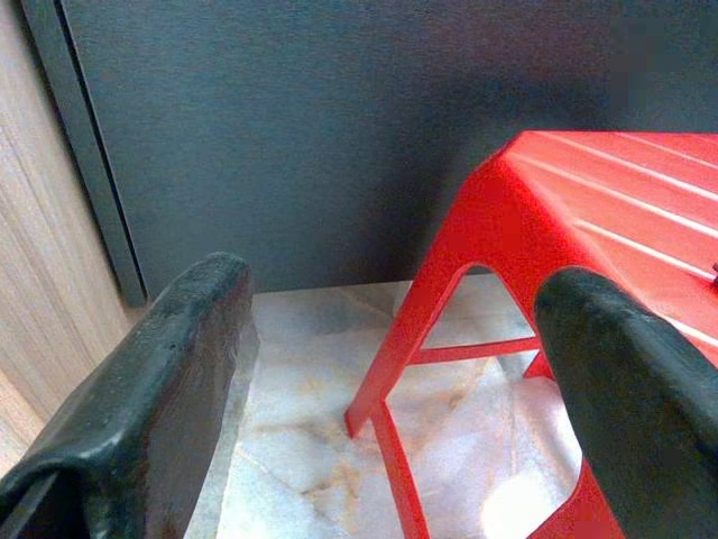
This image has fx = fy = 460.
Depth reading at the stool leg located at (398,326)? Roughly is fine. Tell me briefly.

About 45 centimeters from the camera.

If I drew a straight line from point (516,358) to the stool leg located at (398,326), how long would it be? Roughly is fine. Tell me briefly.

Looks like 38 centimeters.

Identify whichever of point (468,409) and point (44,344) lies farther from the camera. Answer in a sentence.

Point (468,409) is deeper.

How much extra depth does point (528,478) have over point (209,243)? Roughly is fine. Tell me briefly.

by 20 centimeters

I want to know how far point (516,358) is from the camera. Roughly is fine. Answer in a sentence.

It's about 74 centimeters away.

